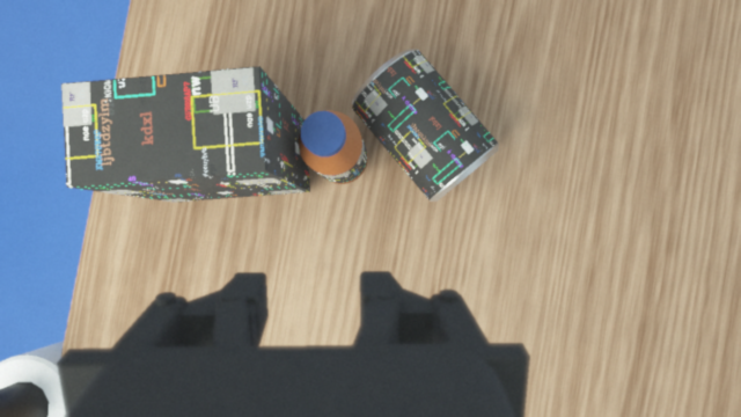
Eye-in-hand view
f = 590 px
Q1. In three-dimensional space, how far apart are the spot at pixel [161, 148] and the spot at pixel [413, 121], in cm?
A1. 19.2

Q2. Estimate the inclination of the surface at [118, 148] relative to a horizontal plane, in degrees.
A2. 0

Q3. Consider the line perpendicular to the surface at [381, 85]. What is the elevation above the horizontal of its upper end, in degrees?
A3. 74

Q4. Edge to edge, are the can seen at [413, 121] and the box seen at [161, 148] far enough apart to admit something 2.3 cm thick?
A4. Yes.

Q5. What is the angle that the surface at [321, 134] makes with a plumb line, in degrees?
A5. 90

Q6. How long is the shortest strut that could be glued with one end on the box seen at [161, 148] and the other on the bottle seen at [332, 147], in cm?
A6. 0.7

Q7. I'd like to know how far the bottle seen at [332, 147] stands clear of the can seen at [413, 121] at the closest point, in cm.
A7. 0.9

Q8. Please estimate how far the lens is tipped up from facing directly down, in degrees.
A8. 4

